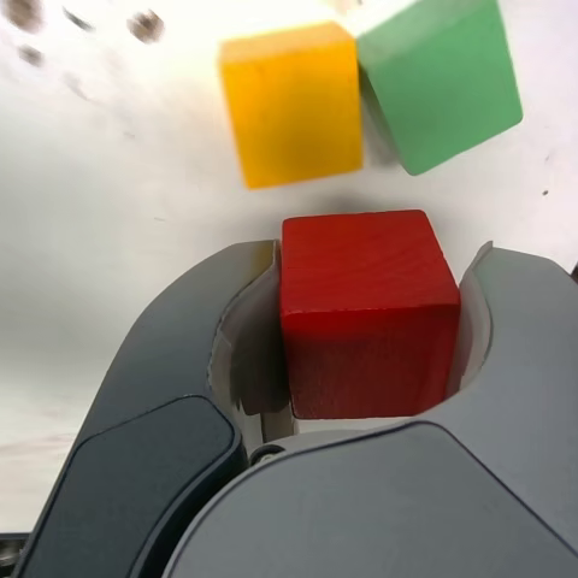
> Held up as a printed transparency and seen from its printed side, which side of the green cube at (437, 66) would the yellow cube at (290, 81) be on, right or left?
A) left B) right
A) left
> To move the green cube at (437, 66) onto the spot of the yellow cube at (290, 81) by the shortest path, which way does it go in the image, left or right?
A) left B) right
A) left
